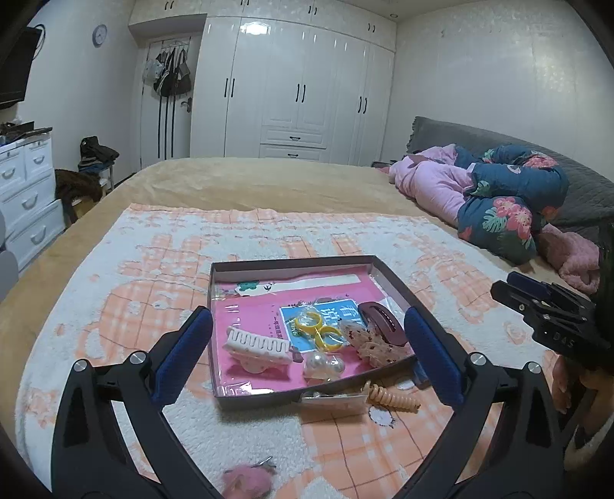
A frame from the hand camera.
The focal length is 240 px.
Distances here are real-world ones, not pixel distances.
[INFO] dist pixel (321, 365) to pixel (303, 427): 7 cm
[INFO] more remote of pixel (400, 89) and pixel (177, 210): Pixel (400, 89)
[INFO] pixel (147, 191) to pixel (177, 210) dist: 28 cm
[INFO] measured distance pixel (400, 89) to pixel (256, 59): 177 cm
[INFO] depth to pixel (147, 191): 73 cm
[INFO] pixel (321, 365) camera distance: 23 cm
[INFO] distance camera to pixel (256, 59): 195 cm
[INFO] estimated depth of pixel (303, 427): 18 cm
